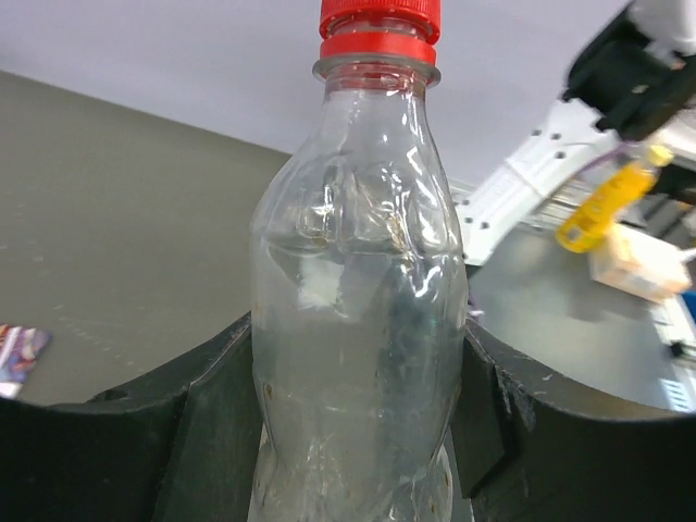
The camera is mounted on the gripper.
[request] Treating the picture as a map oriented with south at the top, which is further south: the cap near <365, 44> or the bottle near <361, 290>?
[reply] the cap
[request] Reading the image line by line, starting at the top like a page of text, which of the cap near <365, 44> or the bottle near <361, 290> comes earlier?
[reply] the cap
